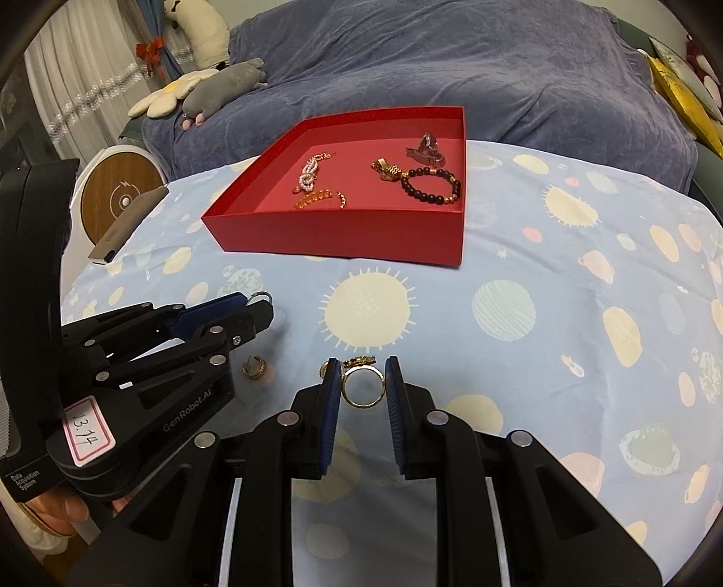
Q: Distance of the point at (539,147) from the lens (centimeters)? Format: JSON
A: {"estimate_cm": 56.9}
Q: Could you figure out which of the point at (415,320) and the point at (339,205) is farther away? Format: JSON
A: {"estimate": "point at (339,205)"}
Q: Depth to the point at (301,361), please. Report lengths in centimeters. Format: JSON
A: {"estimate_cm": 17.9}
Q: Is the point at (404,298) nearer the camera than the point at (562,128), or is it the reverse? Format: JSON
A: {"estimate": "point at (404,298)"}
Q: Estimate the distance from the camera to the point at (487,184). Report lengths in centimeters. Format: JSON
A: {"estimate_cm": 25.2}
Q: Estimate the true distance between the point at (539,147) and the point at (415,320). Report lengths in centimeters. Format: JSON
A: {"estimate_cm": 72.7}
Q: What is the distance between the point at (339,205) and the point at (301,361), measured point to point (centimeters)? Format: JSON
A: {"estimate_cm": 16.6}
